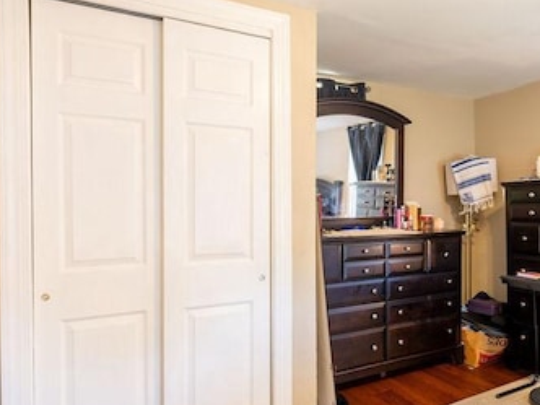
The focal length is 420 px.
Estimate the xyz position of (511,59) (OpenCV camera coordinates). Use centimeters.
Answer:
(175, -104, 277)

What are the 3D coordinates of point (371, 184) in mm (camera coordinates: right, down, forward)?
(868, -149, 3410)

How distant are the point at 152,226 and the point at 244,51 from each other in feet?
3.04

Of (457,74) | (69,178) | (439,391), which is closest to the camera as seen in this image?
(69,178)

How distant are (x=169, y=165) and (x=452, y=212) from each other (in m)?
2.88

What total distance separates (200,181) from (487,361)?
265cm

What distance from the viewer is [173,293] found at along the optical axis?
1.97 metres

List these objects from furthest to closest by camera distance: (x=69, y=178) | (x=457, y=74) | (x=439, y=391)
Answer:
(x=457, y=74) > (x=439, y=391) > (x=69, y=178)

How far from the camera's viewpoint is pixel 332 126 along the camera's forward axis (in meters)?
3.28

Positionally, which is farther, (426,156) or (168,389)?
(426,156)

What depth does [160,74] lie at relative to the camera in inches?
78.5

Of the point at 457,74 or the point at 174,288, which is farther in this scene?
the point at 457,74

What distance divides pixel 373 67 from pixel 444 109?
1.11m

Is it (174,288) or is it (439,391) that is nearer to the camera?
(174,288)

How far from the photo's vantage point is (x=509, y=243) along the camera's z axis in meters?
2.92

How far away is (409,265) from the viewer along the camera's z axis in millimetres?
2951

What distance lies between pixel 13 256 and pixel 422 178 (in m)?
3.02

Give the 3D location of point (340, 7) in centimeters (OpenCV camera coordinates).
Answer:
(40, -104, 223)

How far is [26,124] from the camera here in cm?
182

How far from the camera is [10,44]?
180 cm

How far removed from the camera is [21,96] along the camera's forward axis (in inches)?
71.4

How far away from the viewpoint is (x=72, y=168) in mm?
1884

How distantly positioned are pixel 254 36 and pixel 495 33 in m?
1.48
